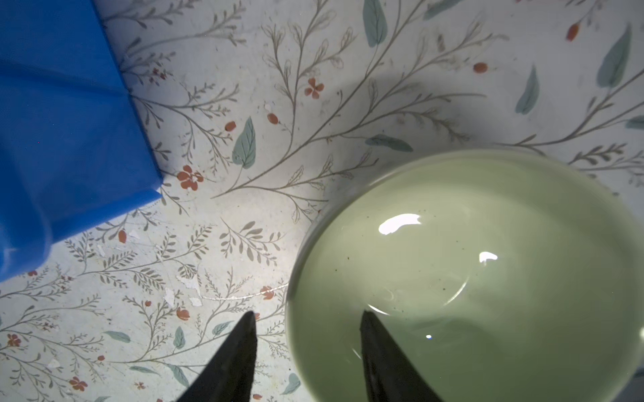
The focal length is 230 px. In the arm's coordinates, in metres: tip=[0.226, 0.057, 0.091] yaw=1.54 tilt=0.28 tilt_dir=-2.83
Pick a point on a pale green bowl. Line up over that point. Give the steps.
Pale green bowl: pixel (470, 278)
Going straight down, the gripper lands at: (318, 244)
Error right in the image ≈ 0.101 m
Error up in the image ≈ -0.011 m
Image right, in the arm's axes = (cos(yaw), sin(yaw)) = (cos(1.54), sin(1.54)) = (0.031, 1.000)
Image up, in the arm's axes = (-sin(yaw), cos(yaw)) = (-1.000, 0.031)
Move = error right × image right + error up × image up = 0.101 × (0.031, 1.000) + (-0.011) × (-1.000, 0.031) = (0.014, 0.101) m
Target = tip + move = (0.226, 0.057) + (0.014, 0.101) = (0.240, 0.158) m
Length of the move = √(0.014² + 0.101²) = 0.102 m
Already lined up (within 0.02 m)? 0.102 ≥ 0.02, so no
